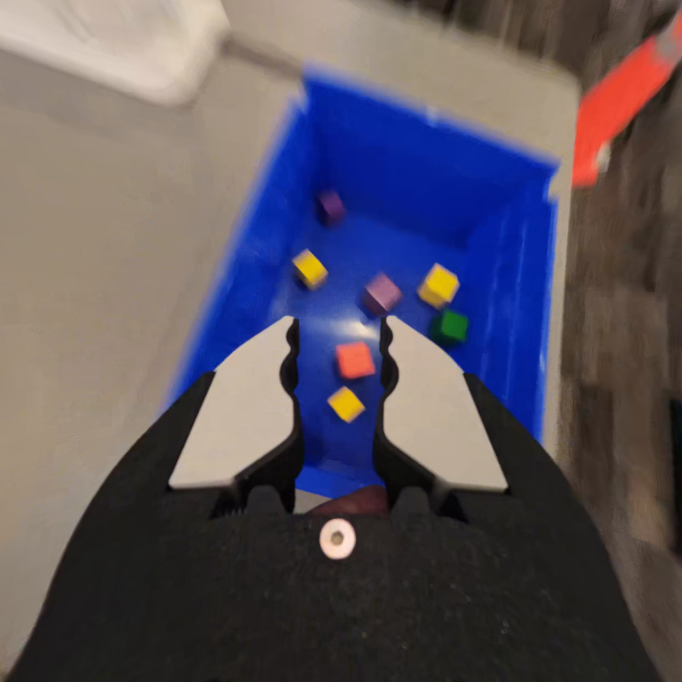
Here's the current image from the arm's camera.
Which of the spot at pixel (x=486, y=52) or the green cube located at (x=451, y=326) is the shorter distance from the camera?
the green cube located at (x=451, y=326)
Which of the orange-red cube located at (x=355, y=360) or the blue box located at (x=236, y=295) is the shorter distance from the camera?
the blue box
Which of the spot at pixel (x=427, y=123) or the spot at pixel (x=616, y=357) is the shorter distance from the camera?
the spot at pixel (x=427, y=123)
